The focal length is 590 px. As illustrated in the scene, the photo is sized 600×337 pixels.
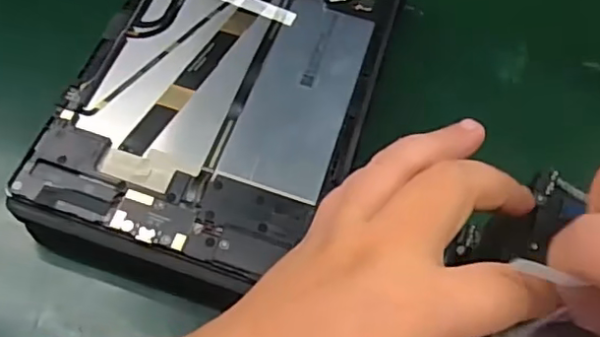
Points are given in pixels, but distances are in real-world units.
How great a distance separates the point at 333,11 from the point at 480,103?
10.6cm

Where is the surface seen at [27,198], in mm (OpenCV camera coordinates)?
(-127, 14, 269)

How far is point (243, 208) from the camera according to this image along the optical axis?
0.277 metres

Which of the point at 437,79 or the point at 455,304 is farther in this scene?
the point at 437,79

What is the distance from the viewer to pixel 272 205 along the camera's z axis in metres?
0.280

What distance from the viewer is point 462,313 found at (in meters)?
0.186

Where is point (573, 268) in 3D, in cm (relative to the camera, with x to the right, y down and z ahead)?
(7.9, 2.9, 17.9)

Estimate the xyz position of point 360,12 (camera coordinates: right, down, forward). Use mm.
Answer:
(36, -93, 347)

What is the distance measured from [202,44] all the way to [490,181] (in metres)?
0.185

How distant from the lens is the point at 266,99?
314 mm

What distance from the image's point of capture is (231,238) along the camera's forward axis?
0.889 ft

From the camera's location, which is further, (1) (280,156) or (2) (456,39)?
(2) (456,39)

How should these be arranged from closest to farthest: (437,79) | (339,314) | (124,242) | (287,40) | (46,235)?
(339,314)
(124,242)
(46,235)
(287,40)
(437,79)

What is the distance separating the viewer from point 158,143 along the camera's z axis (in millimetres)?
294

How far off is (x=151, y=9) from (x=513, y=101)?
0.226 meters

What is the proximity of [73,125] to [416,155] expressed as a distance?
0.578 ft

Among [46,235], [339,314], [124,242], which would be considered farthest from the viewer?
[46,235]

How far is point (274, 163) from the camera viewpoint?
295mm

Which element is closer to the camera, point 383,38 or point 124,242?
point 124,242

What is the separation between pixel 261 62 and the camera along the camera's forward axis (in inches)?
12.81

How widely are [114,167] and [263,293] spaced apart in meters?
0.114

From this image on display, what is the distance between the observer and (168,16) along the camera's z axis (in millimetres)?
338

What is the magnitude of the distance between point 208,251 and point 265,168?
51mm
